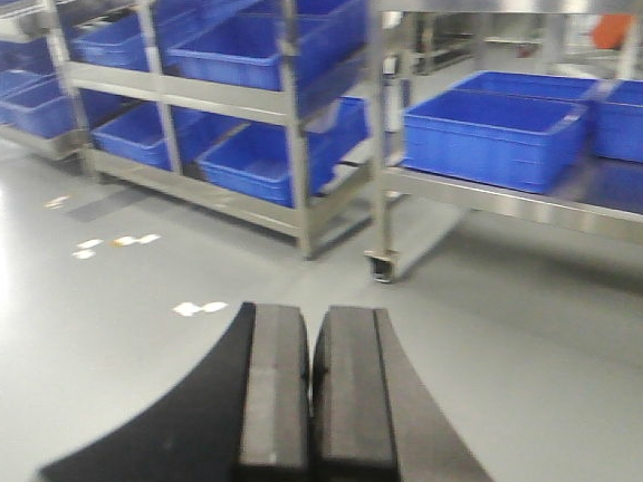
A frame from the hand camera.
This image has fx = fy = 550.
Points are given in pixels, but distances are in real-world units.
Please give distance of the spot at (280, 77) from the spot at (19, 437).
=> 1.16 m
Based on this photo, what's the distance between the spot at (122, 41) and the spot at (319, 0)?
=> 0.75 m
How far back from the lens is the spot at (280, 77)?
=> 1.60 m
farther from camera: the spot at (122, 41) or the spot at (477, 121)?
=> The spot at (122, 41)
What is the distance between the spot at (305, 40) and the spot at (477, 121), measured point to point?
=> 0.59 m
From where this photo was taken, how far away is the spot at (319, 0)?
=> 1.95 m
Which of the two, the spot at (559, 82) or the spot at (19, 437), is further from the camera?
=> The spot at (559, 82)
